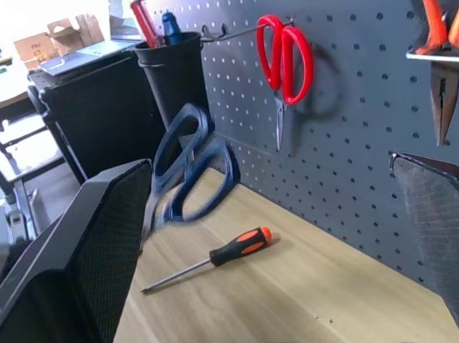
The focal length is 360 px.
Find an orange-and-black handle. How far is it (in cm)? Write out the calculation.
Pixel: (253, 240)
Opposite edges: (210, 258), (271, 234)
Size in pixels = sqrt((271 - 210)^2 + (258 - 234)^2) = 66 px
Real size: about 8.3 cm
Distance = focal length * real size / size in pixels = 360 * 8.3 / 66 = 45.3 cm
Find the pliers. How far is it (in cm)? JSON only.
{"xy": [456, 46], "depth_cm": 20.3}
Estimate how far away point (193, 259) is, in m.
0.49
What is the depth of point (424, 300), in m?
0.35
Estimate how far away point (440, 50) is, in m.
0.21
